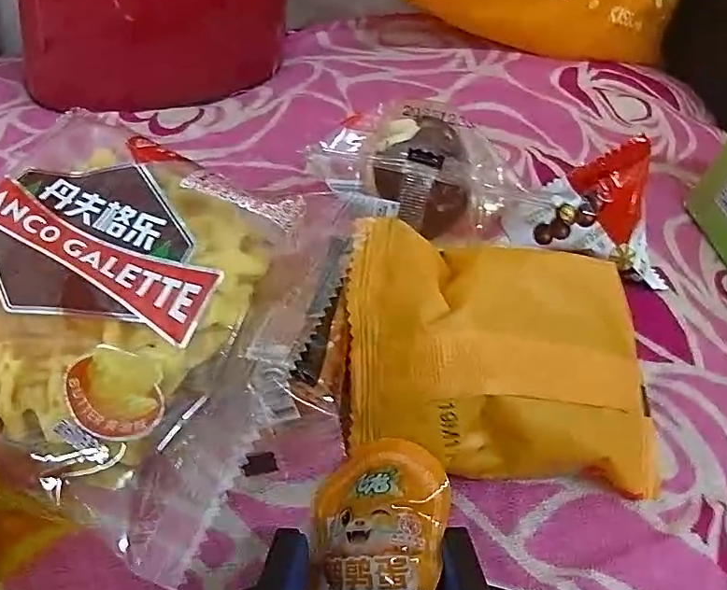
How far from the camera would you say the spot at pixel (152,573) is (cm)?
Approx. 10.4 centimeters.
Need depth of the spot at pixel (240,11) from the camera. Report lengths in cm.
Approx. 23.4 centimeters.
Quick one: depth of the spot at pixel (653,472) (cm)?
Approx. 14.4 centimeters.
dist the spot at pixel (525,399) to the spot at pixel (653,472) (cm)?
Approx. 6.1 centimeters.
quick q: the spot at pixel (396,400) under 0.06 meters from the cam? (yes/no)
No.
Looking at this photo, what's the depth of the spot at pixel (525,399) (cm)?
Approx. 11.8 centimeters.
